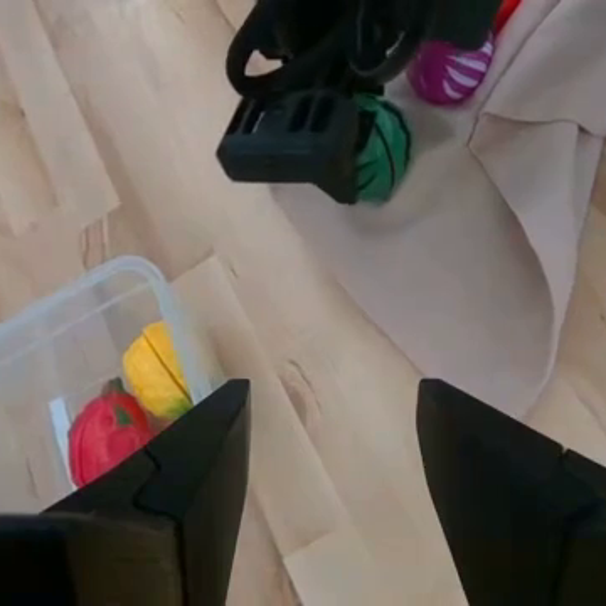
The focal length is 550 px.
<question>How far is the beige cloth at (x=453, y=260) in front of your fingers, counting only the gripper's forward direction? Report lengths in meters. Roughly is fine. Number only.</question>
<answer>0.22</answer>
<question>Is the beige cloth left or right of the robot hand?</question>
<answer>right</answer>
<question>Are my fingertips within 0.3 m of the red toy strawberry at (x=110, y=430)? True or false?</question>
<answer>True.</answer>
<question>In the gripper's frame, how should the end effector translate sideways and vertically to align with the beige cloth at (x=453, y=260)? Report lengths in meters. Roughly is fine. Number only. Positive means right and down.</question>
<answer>(0.08, 0.03)</answer>
